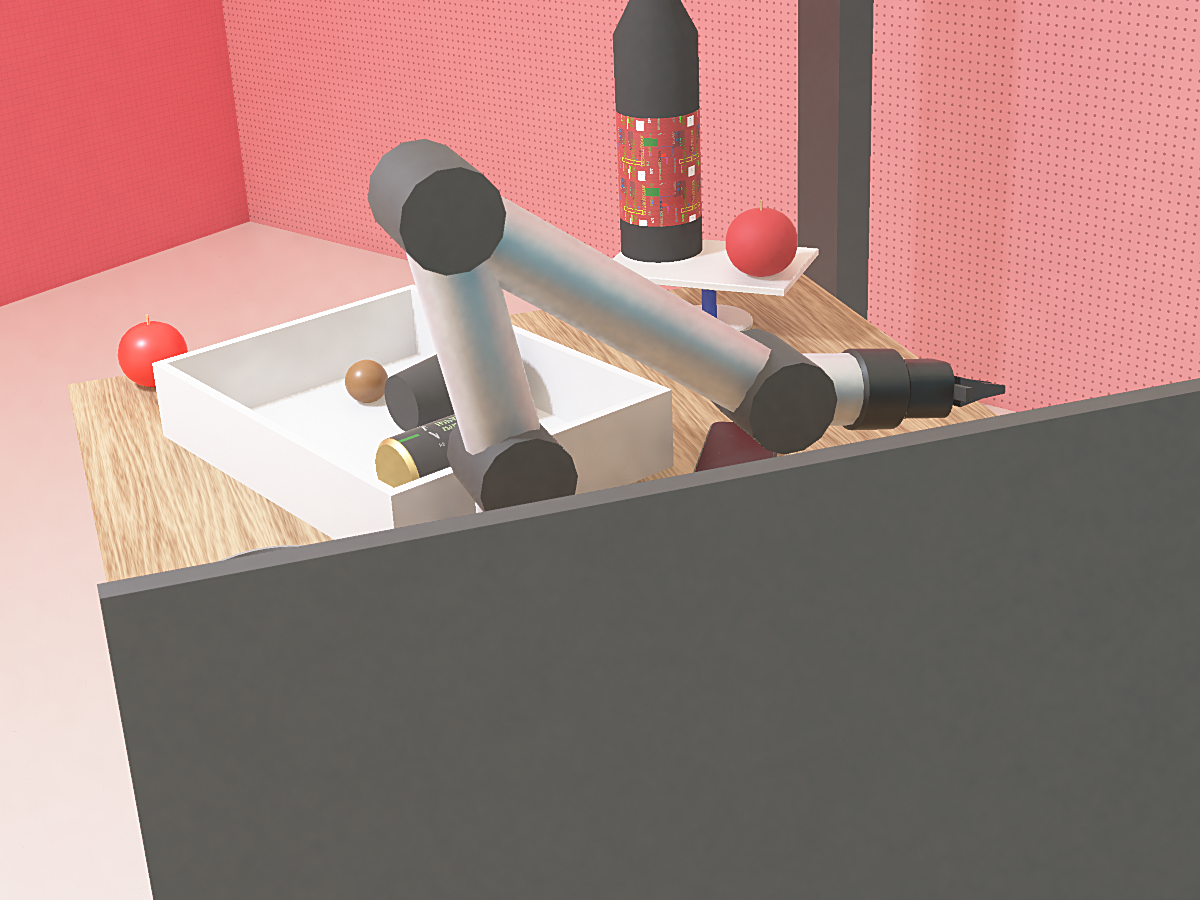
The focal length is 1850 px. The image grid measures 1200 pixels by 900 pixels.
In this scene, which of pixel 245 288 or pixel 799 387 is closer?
pixel 799 387

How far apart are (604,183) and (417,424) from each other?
297.0 cm

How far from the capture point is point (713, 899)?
4.487 ft

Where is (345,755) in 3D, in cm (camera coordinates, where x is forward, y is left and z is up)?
(121.6, 16.8, -20.1)

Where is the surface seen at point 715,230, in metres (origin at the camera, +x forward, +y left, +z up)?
(4.422, -0.277, 0.526)

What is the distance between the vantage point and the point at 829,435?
5.616ft

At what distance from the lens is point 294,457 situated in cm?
157.4

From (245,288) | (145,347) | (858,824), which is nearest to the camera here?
(858,824)

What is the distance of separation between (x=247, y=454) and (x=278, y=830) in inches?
19.69

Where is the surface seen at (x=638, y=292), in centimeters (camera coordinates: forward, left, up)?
(139.6, -2.9, 11.9)

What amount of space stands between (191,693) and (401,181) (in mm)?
385

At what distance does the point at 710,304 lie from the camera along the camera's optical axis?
1.963 metres

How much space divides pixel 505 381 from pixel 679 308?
0.499ft

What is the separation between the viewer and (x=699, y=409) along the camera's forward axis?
177.9cm

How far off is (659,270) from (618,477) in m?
0.373

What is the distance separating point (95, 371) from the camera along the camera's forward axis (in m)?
4.507

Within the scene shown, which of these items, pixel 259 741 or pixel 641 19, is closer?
pixel 259 741

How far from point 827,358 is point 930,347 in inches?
106.22

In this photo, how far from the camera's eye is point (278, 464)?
1.602m

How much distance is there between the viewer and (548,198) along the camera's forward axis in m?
4.739

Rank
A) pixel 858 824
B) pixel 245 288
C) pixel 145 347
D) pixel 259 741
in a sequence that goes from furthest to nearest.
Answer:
pixel 245 288
pixel 145 347
pixel 858 824
pixel 259 741

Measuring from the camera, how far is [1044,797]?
1437 millimetres
